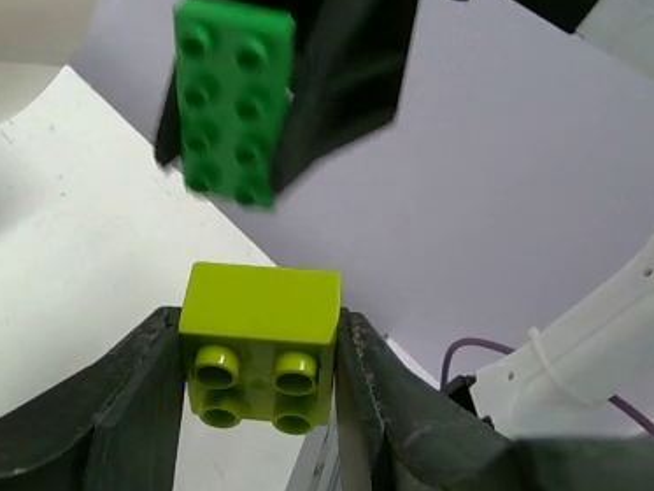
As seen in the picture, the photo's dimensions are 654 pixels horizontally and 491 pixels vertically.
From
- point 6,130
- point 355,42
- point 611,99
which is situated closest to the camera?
point 355,42

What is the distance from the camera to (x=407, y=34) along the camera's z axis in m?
0.24

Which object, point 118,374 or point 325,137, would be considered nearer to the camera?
point 118,374

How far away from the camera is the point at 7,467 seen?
0.06 metres

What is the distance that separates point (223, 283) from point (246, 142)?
0.07 m

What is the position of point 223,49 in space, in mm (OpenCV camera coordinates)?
(-28, -53, 186)

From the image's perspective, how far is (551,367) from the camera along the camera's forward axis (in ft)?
1.61

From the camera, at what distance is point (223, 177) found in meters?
0.21

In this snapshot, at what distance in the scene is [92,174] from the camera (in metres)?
0.63

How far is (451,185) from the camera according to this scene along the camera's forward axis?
0.78m

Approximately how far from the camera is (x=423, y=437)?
3.15 inches

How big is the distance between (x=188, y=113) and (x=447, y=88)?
0.59 meters

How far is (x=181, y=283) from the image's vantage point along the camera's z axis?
624 millimetres

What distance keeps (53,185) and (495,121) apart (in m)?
0.46

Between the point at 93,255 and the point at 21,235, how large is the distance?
63mm

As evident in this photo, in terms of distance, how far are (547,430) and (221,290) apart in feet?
1.38

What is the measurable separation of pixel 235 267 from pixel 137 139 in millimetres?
638

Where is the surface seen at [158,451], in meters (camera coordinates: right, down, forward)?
(-0.027, 0.033, 0.109)

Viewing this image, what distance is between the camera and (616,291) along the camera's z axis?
0.47 metres

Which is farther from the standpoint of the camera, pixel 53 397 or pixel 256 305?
pixel 256 305

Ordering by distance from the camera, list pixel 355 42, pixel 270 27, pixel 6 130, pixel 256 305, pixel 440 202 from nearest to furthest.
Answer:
pixel 256 305
pixel 270 27
pixel 355 42
pixel 6 130
pixel 440 202

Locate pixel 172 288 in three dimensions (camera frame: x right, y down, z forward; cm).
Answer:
(-13.7, 3.8, 60.6)

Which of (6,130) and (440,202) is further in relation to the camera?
(440,202)
